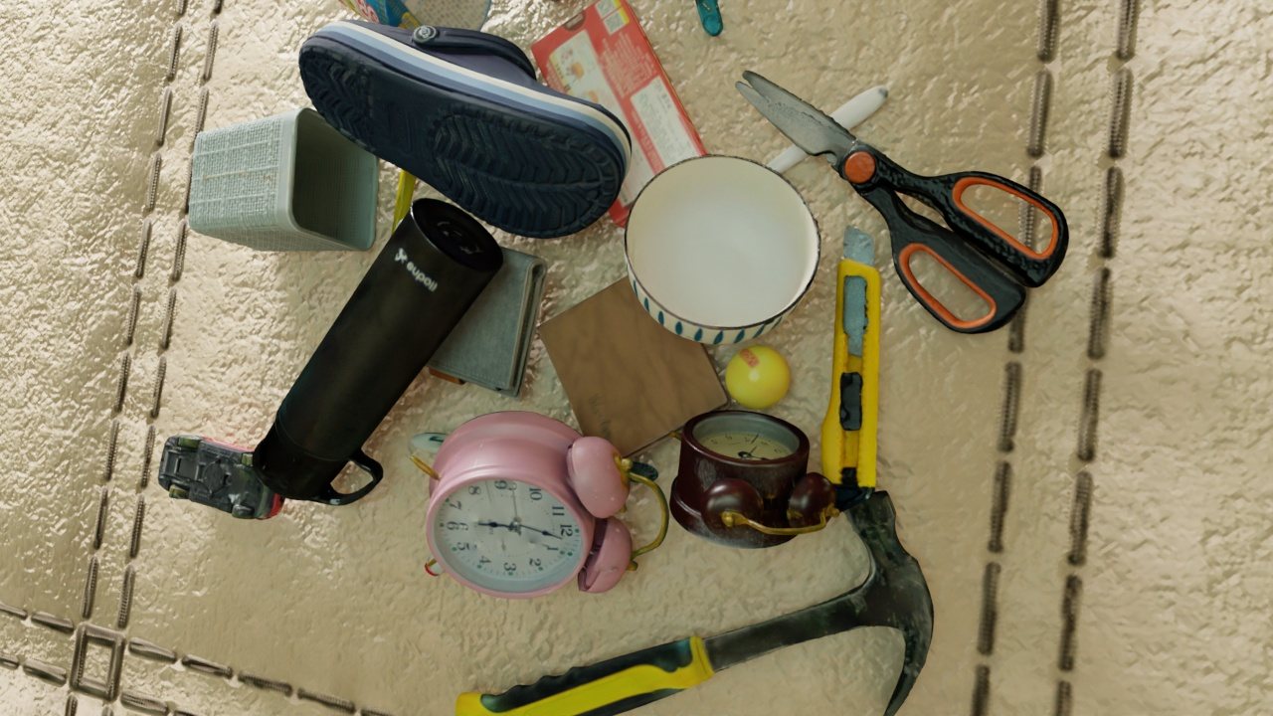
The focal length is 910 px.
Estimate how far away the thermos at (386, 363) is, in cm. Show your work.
Edge pixels: (465, 212), (295, 498)
Physical size across the view ≈ 23.1 cm
Apparent size = √((465 - 295)² + (498 - 212)²) = 333 px
Distance from the camera = focal length × physical size / apparent size = 910 × 23.1 / 333 = 63.1 cm
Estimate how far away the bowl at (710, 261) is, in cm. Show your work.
Edge pixels: (624, 249), (820, 249)
Physical size across the view ≈ 12.1 cm
Apparent size = 820 - 624 = 196 px
Distance from the camera = focal length × physical size / apparent size = 910 × 12.1 / 196 = 56.2 cm
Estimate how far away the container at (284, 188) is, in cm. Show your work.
Edge pixels: (191, 177), (379, 177)
Physical size across the view ≈ 14.3 cm
Apparent size = 379 - 191 = 188 px
Distance from the camera = focal length × physical size / apparent size = 910 × 14.3 / 188 = 69.2 cm
